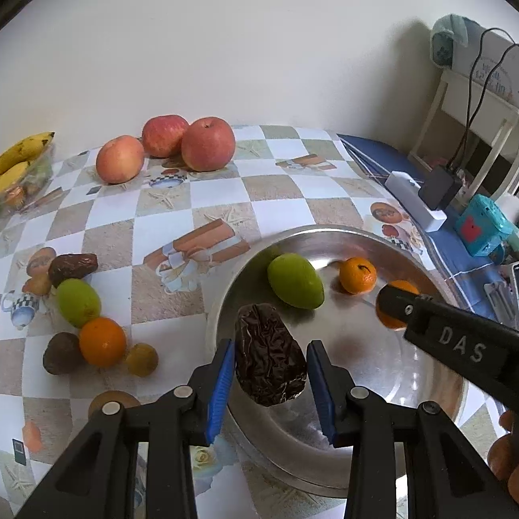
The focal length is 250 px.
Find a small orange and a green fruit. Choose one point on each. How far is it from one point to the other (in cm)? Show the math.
Small orange: at (357, 275), depth ≈ 20.9 cm
Green fruit: at (295, 280), depth ≈ 19.1 cm
Offset across the image ≈ 5.9 cm
Depth offset = 20.9 - 19.1 = 1.8 cm
Straight-line distance = √(offset across the image² + depth offset²) = √(5.9² + 1.8²) = 6.2 cm
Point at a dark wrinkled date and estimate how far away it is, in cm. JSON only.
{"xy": [268, 359], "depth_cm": 11.1}
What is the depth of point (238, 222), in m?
0.25
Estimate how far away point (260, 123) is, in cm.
40.9
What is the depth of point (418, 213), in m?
0.31
